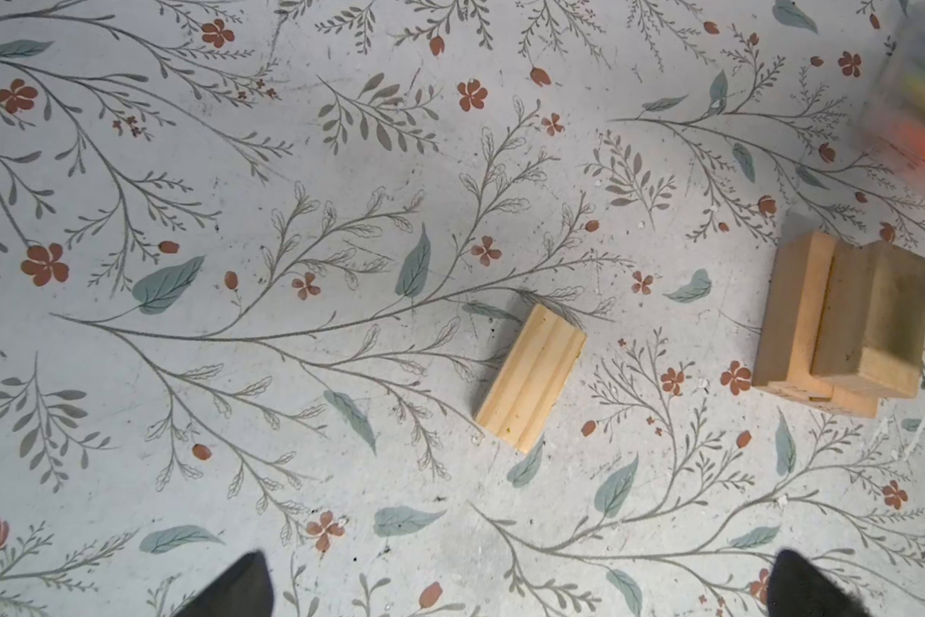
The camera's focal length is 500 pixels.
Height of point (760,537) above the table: 0 centimetres
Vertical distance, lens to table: 25 centimetres
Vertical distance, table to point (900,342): 6 centimetres
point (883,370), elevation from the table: 6 centimetres
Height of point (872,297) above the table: 6 centimetres
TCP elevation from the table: 15 centimetres
